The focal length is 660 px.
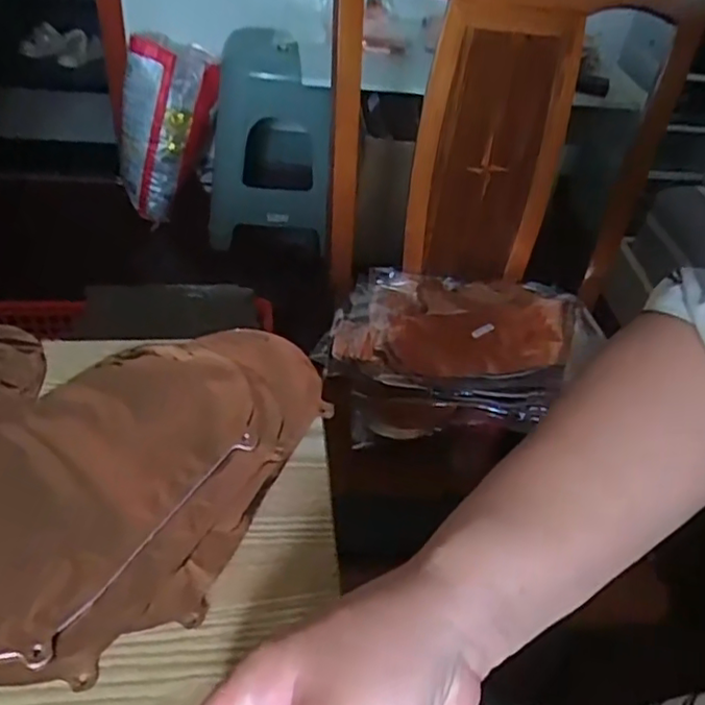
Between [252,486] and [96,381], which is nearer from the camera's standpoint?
[252,486]

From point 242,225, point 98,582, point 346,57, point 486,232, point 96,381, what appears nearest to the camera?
point 98,582

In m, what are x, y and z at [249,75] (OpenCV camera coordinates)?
(-0.283, -0.762, 1.806)

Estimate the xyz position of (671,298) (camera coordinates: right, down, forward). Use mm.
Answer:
(151, -25, 310)

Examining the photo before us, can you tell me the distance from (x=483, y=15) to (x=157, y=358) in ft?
2.07

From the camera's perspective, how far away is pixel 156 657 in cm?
30.5

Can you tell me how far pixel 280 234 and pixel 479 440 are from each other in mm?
1296

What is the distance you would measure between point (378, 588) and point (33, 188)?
2.08 meters

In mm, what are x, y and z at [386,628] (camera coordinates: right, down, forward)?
(12, 97, 231)

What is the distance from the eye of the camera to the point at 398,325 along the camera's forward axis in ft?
2.79

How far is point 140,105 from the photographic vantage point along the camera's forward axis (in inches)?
76.70

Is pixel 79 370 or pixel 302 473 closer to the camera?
pixel 302 473

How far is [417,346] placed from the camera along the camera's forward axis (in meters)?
0.82

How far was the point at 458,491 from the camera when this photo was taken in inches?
30.71

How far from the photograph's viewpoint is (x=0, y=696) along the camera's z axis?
289 mm

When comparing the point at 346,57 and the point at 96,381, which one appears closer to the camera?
the point at 96,381

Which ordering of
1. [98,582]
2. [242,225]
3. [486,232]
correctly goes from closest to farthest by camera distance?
[98,582] < [486,232] < [242,225]

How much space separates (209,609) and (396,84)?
5.296 feet

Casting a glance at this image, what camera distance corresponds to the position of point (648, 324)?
305 millimetres

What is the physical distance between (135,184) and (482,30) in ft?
4.75

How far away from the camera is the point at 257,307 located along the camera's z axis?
0.87 meters

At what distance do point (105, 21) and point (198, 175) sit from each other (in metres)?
0.48

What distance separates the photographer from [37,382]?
0.42 metres
